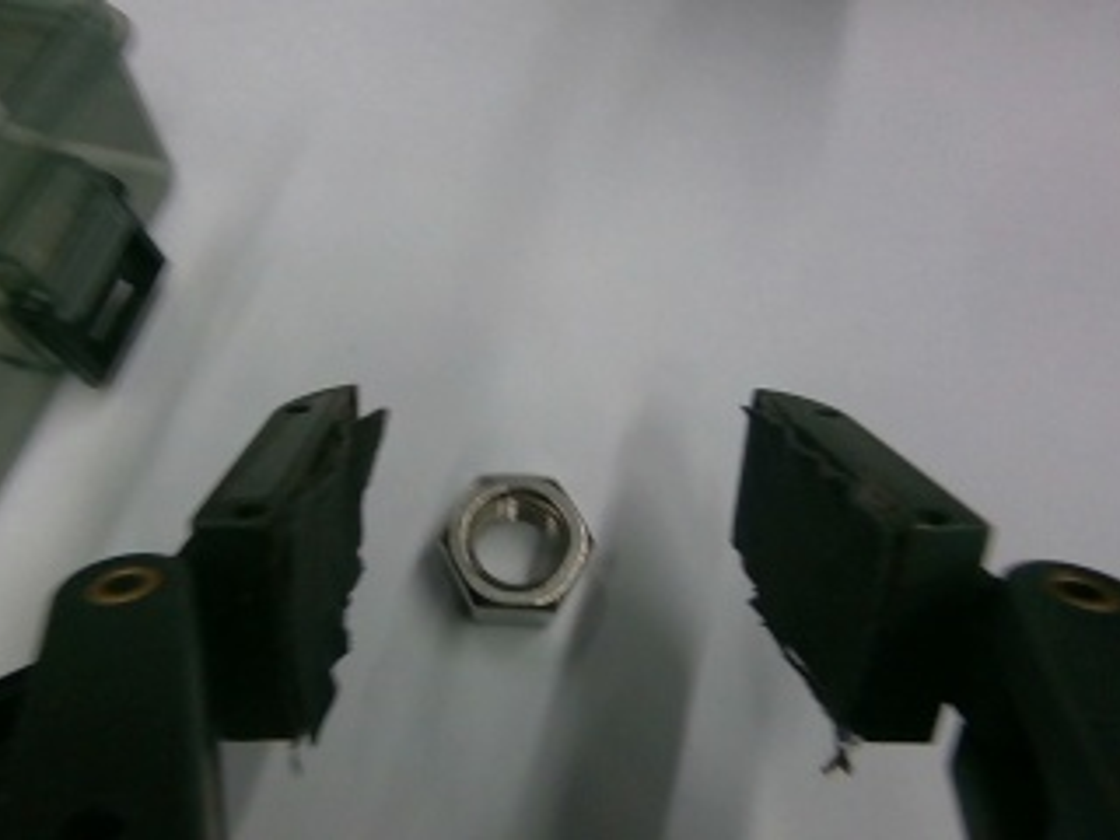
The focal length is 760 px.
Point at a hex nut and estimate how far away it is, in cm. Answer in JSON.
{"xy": [505, 498], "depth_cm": 11.8}
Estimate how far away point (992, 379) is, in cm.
14.0
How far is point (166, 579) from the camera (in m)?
0.065
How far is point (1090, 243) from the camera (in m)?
0.154
